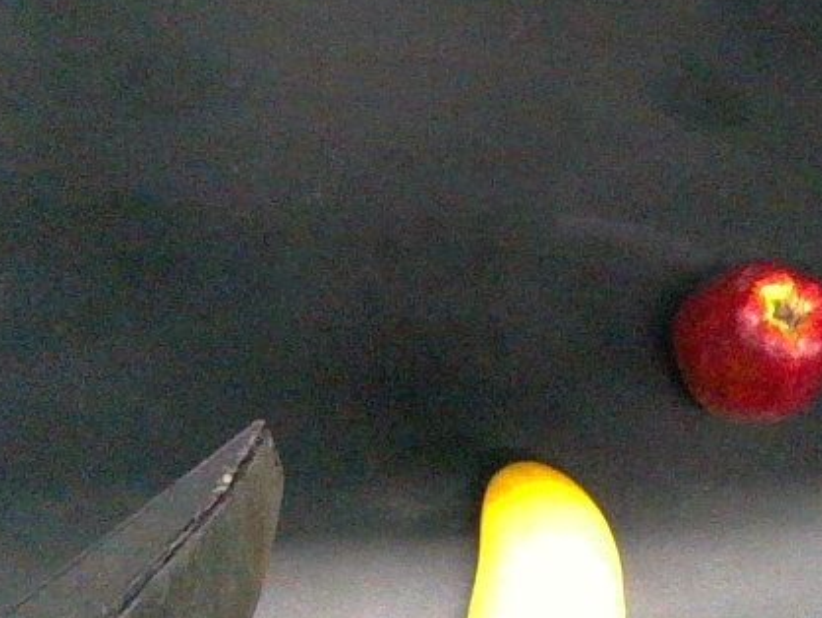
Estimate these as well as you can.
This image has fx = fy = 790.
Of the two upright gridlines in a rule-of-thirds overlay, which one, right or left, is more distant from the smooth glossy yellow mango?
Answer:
left
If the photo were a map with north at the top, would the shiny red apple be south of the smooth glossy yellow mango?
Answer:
no
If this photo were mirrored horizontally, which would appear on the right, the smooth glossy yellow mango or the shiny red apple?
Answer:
the smooth glossy yellow mango
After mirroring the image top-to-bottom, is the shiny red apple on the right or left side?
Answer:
right
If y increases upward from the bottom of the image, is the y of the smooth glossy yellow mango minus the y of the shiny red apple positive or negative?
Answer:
negative
